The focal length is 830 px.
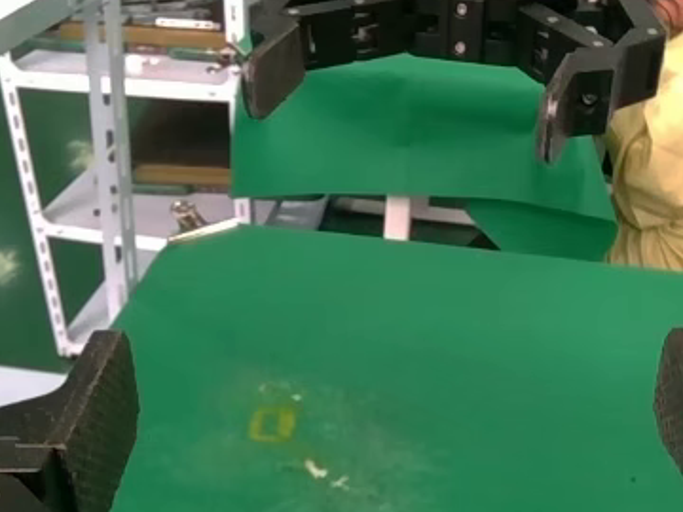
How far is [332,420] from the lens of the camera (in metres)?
0.590

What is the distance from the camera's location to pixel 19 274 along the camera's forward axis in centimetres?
217.7

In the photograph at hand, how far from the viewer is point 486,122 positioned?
4.449 ft

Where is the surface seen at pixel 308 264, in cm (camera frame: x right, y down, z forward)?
(-3.1, 0.9, 77.0)

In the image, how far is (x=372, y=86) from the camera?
1.364 meters

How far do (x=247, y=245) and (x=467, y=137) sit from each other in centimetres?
67.8

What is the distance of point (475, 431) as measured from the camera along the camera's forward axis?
23.22 inches

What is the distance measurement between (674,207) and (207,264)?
0.920m

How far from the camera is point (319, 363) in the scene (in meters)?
0.646

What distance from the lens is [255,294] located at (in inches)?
28.34

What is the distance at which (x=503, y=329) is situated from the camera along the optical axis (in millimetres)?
703

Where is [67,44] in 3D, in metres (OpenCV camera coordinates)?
(-0.507, -0.389, 1.540)

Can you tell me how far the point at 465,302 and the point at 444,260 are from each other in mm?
70

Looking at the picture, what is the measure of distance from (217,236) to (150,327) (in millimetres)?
160

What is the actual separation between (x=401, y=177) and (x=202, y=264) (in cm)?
71.9

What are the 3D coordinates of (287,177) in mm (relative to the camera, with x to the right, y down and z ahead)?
(-96, -136, 1460)

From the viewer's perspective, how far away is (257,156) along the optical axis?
1.453 metres

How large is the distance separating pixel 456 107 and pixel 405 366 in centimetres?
79.0
